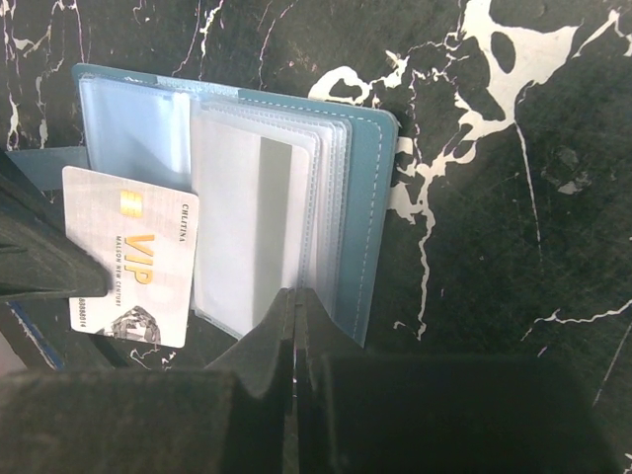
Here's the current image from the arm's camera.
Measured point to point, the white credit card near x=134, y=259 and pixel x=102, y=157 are 5.4 centimetres apart.
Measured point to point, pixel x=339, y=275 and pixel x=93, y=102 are 13.5 centimetres apart.
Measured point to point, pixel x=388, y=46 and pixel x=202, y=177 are 8.1 centimetres apart.
